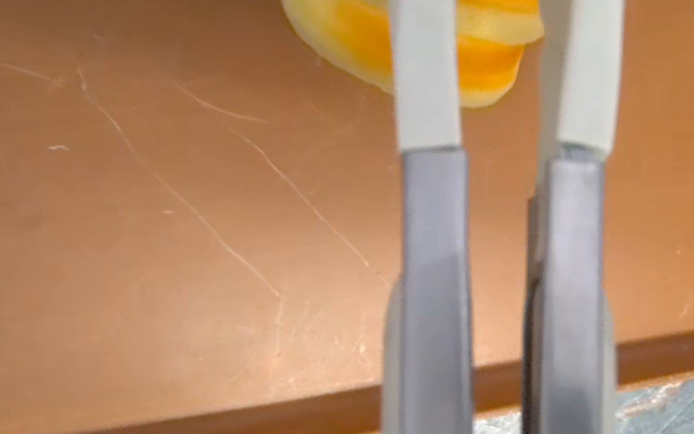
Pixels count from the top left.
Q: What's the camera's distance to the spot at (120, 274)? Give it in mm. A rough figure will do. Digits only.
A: 172
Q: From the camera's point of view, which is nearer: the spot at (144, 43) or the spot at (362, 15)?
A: spot at (362, 15)
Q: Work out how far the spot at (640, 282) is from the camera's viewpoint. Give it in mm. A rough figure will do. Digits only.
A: 186
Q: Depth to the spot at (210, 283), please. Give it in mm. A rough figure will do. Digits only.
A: 175
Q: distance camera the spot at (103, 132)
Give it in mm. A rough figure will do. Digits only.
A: 162
